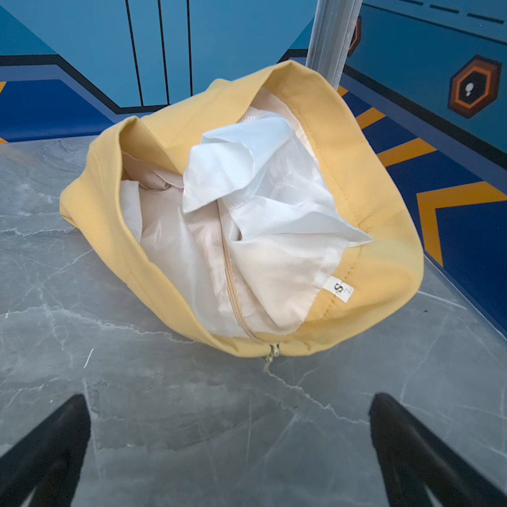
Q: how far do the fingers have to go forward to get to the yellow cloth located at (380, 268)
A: 3.3 inches
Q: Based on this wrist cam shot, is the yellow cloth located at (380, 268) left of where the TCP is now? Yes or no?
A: no
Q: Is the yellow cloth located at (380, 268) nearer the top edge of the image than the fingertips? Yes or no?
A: yes
